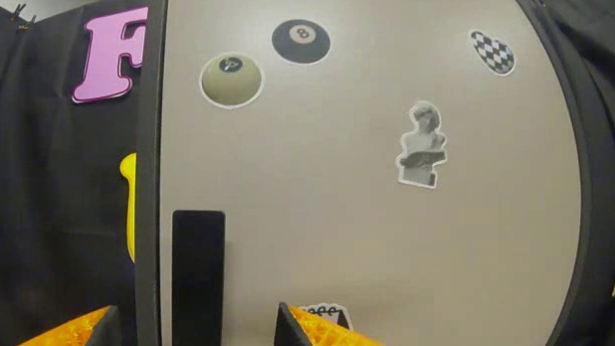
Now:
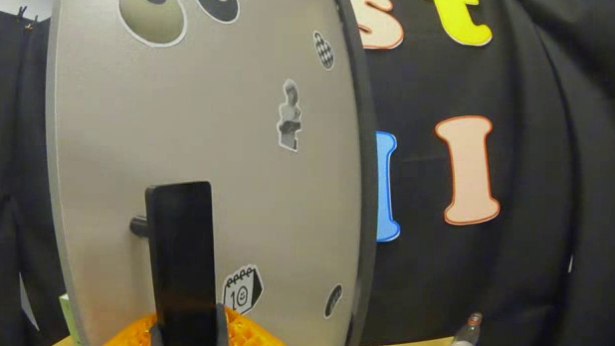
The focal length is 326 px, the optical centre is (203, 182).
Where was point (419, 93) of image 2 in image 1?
hidden
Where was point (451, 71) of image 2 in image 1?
hidden
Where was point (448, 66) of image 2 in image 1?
hidden
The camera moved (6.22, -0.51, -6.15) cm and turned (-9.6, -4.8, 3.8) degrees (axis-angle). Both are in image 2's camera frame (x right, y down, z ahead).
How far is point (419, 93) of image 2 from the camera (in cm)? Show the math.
In image 1: hidden, so can't triangulate
Depth by eye ≈ 55.0 cm
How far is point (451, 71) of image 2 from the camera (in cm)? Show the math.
In image 1: hidden, so can't triangulate
Depth by eye ≈ 51.0 cm
